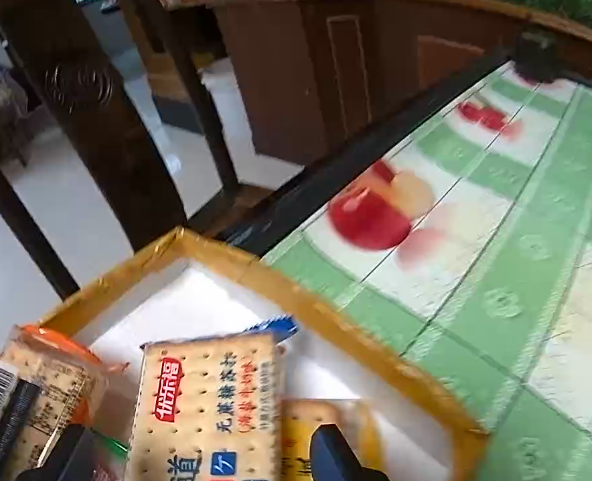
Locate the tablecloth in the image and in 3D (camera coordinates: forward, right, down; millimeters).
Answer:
(542, 272), at (226, 156, 11)

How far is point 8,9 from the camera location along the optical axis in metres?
0.38

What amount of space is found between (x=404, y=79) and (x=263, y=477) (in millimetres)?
1422

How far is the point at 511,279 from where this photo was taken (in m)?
0.23

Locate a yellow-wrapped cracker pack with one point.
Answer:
(307, 473)

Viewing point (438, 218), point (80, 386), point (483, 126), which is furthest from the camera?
point (483, 126)

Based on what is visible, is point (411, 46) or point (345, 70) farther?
point (345, 70)

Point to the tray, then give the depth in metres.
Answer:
(381, 359), 0.148 metres

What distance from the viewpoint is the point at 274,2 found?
1.23 m

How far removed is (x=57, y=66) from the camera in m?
0.47

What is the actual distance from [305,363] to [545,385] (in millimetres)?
127

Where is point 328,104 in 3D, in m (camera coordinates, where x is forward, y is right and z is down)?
(1.448, 0.134, -0.493)

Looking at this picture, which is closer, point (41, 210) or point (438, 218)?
point (438, 218)

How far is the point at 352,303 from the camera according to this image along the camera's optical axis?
225mm

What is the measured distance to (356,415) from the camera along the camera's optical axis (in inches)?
6.27

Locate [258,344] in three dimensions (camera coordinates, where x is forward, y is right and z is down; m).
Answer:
(0.156, -0.014, 0.040)

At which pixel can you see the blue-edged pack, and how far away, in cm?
(207, 473), 11.8 cm

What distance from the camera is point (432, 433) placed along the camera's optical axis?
0.464 ft

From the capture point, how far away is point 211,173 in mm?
1809

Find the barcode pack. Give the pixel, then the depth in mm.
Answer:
(33, 406), 131 mm

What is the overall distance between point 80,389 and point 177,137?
2.21m

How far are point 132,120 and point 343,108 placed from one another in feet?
3.38
